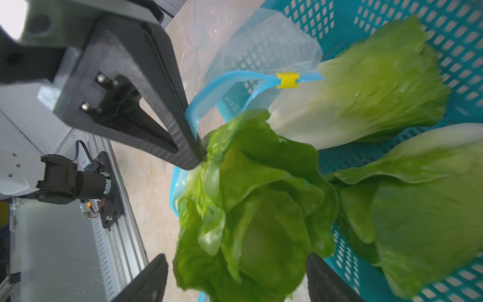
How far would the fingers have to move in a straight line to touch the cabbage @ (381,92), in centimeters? 18.2 cm
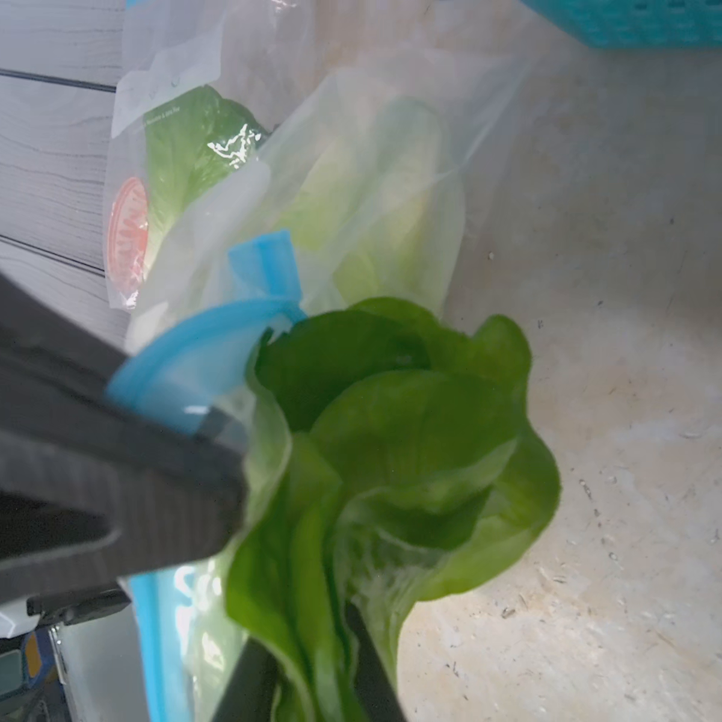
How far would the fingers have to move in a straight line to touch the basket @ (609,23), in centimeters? 23.6 cm
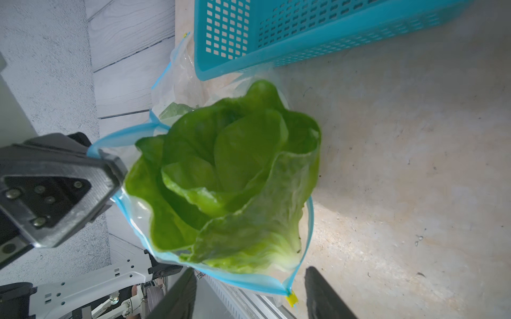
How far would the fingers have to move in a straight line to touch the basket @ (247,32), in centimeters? 36.7 cm
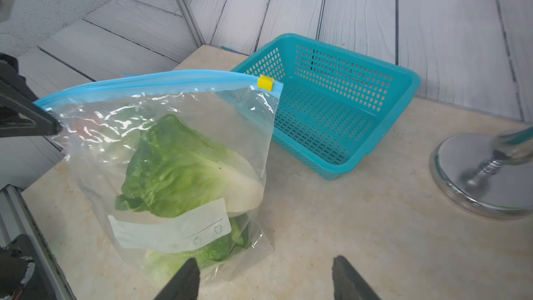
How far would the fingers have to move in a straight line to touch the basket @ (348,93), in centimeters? 44.3 cm
